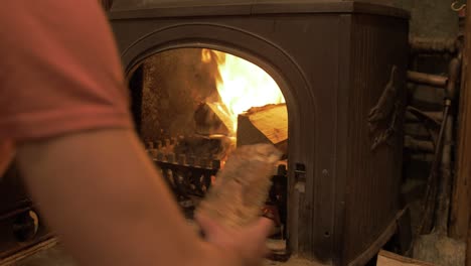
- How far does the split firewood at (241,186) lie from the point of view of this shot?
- Depth: 157.0 cm.
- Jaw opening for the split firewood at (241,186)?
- Best guess: 11.0 cm.
